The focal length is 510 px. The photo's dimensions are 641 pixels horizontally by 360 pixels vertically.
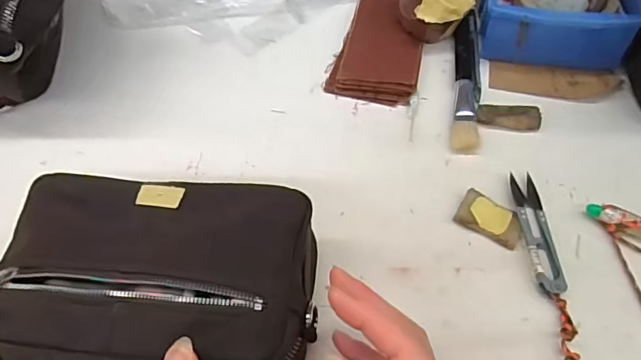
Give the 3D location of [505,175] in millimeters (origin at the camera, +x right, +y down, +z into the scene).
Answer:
(146, -4, 400)

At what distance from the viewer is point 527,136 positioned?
1.398 ft

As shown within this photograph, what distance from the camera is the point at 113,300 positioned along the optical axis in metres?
0.260

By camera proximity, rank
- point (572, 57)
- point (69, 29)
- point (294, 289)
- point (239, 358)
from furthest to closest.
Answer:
1. point (69, 29)
2. point (572, 57)
3. point (294, 289)
4. point (239, 358)

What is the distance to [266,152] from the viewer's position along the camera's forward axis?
0.426 m

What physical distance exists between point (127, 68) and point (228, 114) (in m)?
0.123

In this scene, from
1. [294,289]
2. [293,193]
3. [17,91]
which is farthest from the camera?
[17,91]

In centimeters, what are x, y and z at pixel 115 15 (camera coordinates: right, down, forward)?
(-21.3, -17.1, 53.0)

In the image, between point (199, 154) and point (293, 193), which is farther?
point (199, 154)

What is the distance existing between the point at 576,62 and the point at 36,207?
1.504 ft

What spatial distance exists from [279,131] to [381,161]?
0.093 metres

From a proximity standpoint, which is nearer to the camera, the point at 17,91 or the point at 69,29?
the point at 17,91

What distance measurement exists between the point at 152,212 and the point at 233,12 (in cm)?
30.6

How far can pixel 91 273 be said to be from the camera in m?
0.273

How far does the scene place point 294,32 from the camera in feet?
1.711

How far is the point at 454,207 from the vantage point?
38.5 centimetres

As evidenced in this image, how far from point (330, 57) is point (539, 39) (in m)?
0.191

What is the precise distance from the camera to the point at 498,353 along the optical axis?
32.7 centimetres

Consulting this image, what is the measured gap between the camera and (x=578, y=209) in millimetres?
381

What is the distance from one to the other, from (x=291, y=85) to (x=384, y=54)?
0.302 ft

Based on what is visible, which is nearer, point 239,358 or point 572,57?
point 239,358

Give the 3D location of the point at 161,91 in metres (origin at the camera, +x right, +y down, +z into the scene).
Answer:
(-0.151, -0.084, 0.481)

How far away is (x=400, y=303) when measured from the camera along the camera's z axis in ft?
1.119
